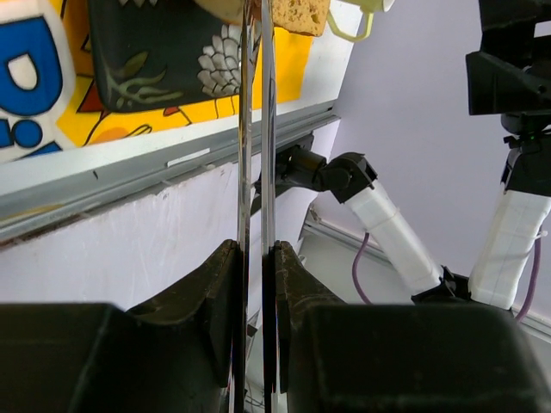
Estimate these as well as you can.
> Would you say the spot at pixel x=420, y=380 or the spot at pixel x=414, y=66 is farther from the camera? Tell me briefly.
The spot at pixel x=414, y=66 is further away.
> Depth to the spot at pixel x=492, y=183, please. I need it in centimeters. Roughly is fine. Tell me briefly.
Approximately 74 cm.
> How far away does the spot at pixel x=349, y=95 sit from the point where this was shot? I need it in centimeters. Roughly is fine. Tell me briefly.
Depth: 79 cm.
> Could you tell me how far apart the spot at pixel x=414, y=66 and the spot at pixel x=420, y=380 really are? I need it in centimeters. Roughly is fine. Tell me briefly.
The distance is about 81 cm.
